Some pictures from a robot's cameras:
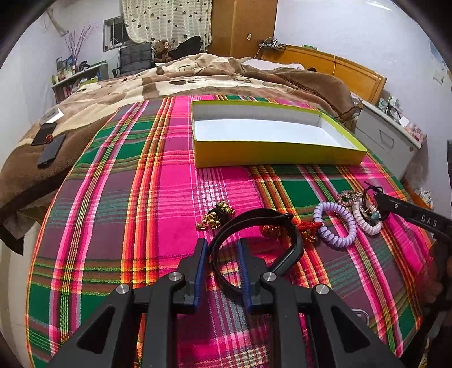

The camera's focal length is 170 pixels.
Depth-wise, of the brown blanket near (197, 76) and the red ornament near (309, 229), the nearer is the red ornament.
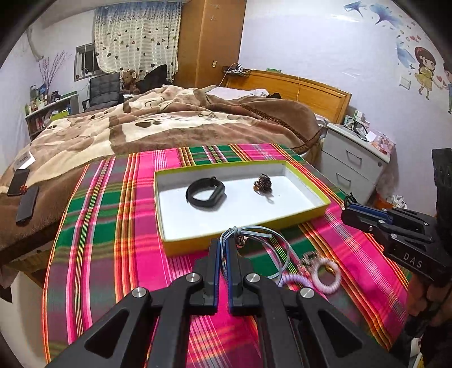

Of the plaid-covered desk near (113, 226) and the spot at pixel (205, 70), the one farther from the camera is the spot at pixel (205, 70).
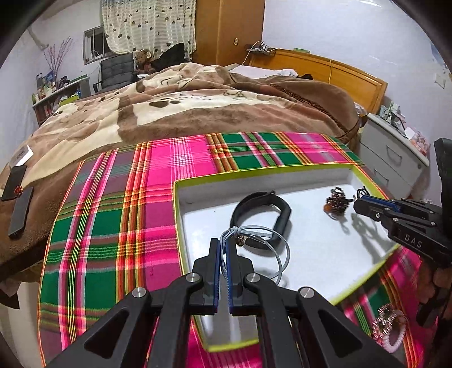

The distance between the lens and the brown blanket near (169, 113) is 0.53 m.
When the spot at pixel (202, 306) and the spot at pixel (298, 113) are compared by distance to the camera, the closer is the spot at pixel (202, 306).
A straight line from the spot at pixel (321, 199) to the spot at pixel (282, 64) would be 1.69 m long.
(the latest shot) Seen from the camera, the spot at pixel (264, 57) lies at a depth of 1.36 m.
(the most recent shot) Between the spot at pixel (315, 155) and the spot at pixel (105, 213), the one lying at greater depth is the spot at pixel (315, 155).
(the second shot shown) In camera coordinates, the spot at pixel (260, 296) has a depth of 0.07 m.
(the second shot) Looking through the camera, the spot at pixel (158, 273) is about 0.18 m away.
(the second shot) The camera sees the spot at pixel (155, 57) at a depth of 1.75 m.
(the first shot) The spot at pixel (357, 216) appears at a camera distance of 0.15 m.
